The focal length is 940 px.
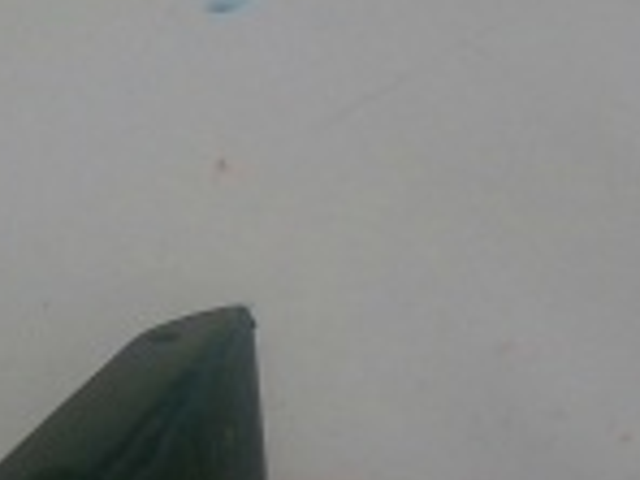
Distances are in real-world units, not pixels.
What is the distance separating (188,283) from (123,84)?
58 mm

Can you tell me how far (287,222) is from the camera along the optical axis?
20.4 cm

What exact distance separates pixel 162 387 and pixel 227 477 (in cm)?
1.4

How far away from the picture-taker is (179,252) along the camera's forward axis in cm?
19.4

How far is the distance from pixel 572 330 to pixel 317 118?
0.079 m

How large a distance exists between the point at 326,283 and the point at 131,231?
0.038m

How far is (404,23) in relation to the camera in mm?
264

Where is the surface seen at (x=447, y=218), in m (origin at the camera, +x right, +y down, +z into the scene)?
(0.029, -0.005, 0.213)

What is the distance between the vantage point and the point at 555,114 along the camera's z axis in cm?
24.8

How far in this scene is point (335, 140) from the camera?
22.5 cm

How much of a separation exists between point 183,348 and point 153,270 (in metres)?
0.100

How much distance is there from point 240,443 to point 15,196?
11.6 cm

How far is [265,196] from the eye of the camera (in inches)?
8.21

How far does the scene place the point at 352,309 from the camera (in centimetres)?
19.1

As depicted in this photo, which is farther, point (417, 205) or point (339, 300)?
point (417, 205)

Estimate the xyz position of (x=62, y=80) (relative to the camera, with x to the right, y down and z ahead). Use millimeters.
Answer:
(-53, -34, 223)

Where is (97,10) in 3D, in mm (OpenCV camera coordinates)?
(-50, -53, 241)

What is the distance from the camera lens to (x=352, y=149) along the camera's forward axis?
0.224 meters

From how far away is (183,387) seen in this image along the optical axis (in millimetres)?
84
